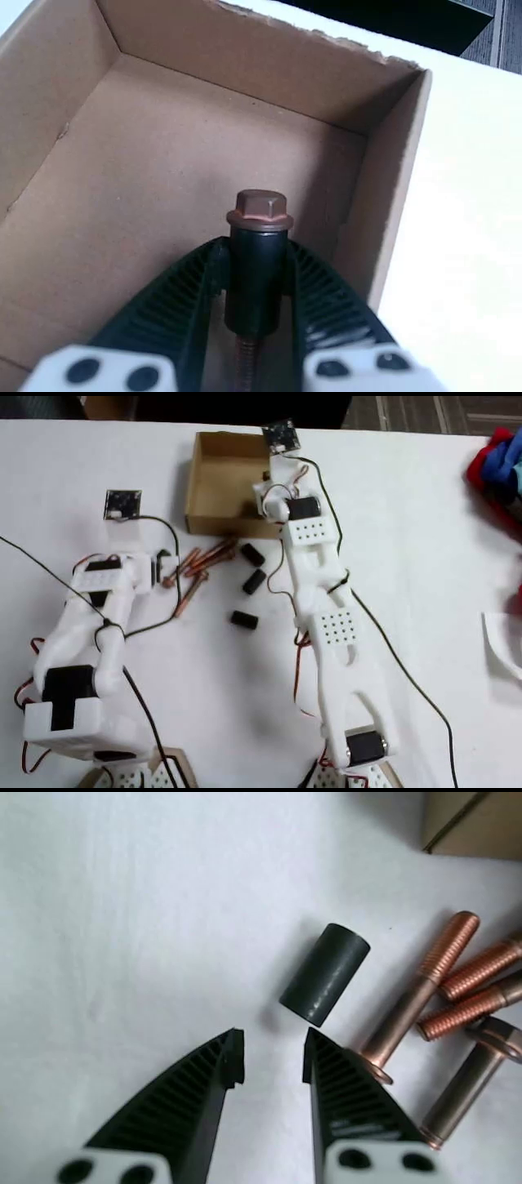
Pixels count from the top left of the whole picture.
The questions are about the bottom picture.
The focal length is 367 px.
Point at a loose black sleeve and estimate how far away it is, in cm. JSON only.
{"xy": [325, 975], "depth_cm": 13.0}
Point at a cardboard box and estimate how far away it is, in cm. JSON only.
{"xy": [473, 825], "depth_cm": 11.7}
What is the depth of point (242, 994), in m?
0.148
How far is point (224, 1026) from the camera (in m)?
0.147
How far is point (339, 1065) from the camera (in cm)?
10.9
